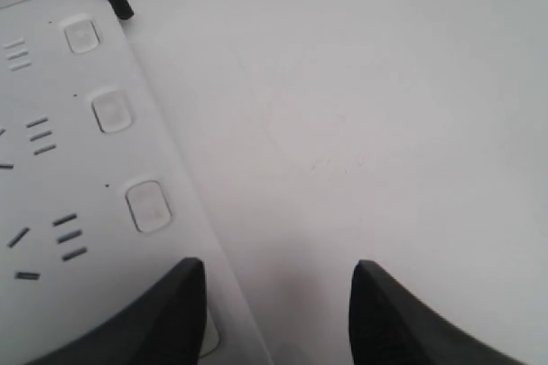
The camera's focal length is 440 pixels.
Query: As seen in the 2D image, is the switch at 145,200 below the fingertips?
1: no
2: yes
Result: 1
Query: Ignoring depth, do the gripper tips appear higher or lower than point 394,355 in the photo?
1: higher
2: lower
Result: 1
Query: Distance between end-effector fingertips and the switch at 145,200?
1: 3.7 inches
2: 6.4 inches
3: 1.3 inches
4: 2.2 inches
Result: 4
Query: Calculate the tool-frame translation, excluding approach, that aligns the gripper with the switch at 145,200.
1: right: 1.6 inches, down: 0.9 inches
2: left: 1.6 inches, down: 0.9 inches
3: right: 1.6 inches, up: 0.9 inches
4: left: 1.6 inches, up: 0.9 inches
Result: 4
